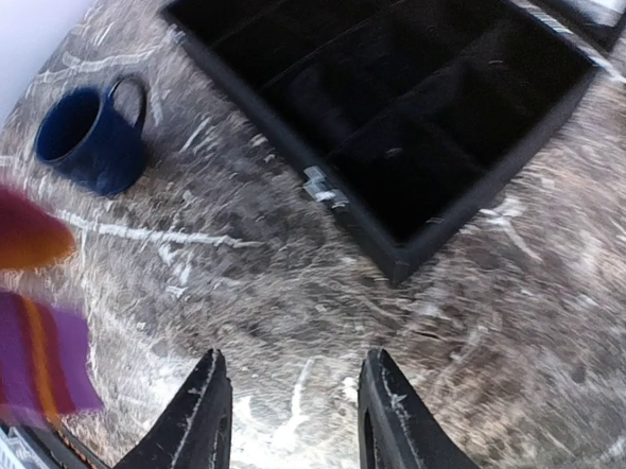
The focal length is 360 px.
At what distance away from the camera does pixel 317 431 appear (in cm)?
23.2

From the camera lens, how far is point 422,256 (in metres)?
0.218

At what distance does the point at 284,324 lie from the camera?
26.1 centimetres

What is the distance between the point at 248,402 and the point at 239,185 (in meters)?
0.178

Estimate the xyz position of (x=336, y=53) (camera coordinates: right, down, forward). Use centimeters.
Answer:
(2.1, -14.8, 27.4)

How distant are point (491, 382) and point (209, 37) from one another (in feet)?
1.403

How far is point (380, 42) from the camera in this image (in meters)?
0.286

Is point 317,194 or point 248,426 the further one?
point 248,426

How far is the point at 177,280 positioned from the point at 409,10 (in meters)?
0.317

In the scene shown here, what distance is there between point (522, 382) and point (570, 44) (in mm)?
263

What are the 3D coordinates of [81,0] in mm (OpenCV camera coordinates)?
(-434, -452, 495)

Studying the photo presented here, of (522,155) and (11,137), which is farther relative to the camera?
(11,137)

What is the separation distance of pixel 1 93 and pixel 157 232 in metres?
0.474

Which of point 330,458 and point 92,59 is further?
point 92,59

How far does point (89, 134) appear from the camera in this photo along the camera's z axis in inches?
9.89

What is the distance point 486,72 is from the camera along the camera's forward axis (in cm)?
24.1

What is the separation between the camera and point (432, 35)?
0.258 metres

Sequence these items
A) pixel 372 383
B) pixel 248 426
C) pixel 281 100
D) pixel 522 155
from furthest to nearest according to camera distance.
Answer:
pixel 281 100 > pixel 248 426 > pixel 522 155 > pixel 372 383

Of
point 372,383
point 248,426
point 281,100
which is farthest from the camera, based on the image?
point 281,100

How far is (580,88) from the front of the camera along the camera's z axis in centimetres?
20.2

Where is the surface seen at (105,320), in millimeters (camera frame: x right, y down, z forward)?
(-188, 79, 287)

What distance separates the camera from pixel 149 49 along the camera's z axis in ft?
1.317

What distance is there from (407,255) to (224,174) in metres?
0.191
